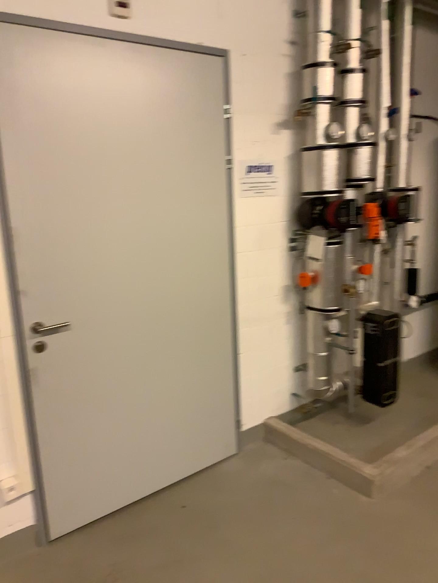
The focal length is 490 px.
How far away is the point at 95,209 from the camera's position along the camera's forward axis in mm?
2160

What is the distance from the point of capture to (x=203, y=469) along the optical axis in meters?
2.74

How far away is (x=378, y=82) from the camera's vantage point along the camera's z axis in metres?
3.01

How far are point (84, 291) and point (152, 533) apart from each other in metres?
1.17

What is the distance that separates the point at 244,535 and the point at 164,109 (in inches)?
79.5

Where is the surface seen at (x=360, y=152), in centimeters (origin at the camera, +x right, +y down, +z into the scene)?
(84, -79, 288)

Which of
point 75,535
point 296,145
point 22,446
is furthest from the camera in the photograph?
point 296,145

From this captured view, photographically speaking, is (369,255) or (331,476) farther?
(369,255)

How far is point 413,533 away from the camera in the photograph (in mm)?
2191

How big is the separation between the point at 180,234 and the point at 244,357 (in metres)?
0.87

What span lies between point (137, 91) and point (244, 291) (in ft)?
3.96

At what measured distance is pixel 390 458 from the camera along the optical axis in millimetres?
2572

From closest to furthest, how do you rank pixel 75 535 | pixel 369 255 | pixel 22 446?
pixel 22 446 < pixel 75 535 < pixel 369 255

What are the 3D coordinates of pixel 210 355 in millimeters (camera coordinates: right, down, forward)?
(-45, 390, 2695)

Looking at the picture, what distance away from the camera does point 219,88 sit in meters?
2.50

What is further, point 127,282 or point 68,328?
point 127,282

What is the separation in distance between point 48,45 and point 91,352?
1.31 metres

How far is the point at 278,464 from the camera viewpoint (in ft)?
9.06

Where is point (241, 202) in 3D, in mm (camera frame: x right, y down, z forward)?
(132, -457, 2693)

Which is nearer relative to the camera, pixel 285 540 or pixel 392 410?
pixel 285 540

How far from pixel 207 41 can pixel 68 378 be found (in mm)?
1766

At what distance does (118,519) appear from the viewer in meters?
2.37

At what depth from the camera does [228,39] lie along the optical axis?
2.50 meters
